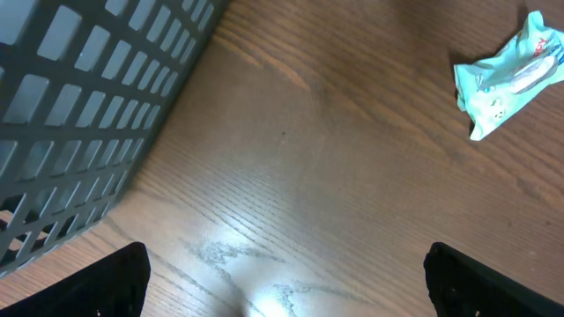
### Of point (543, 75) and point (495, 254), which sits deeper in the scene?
point (495, 254)

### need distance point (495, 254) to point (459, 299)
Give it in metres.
about 0.296 m

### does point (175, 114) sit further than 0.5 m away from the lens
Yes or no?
no

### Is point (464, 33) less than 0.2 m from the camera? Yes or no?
no

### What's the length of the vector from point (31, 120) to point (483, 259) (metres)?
about 0.404 m

